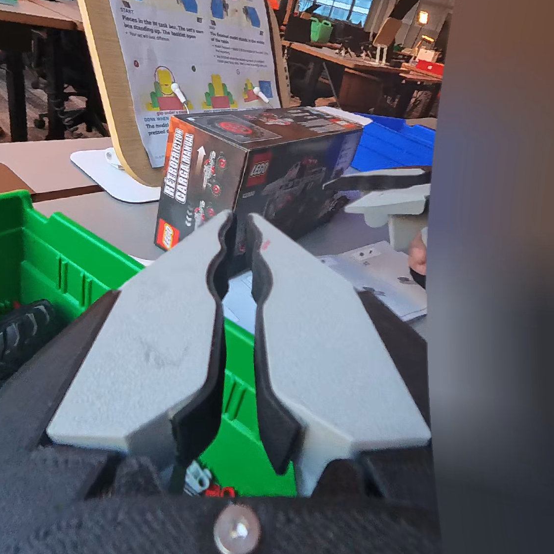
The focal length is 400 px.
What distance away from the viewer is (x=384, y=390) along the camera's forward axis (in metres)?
0.075

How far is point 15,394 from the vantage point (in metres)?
0.069

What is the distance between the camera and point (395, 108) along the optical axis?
4.633 metres

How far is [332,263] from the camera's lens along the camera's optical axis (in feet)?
1.612

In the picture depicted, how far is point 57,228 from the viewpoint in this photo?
238mm

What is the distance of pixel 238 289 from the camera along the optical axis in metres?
0.391

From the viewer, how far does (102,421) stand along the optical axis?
2.60 inches

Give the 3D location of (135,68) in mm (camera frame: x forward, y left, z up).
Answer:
(374, 141, 210)

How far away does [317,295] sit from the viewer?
9.6cm

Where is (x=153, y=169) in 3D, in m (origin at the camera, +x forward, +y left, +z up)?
(0.400, 0.129, 0.115)

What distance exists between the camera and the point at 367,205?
13.41 inches

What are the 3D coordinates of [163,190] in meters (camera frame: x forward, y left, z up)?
(0.384, 0.113, 0.089)
